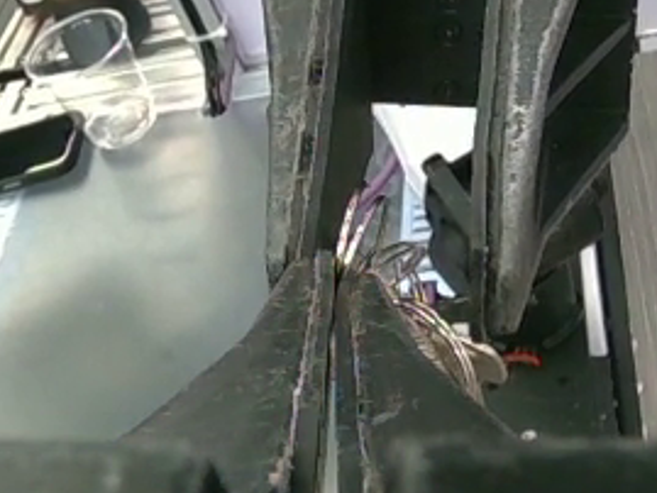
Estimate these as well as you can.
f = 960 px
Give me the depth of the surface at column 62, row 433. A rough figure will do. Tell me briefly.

It's 639 millimeters away.

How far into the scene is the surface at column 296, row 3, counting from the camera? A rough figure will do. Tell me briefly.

The depth is 163 millimeters.

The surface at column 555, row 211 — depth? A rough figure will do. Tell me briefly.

It's roughly 180 millimeters from the lens.

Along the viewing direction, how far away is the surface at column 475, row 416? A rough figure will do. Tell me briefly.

88 millimeters or so.

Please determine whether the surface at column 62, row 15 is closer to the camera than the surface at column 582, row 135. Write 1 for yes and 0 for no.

0

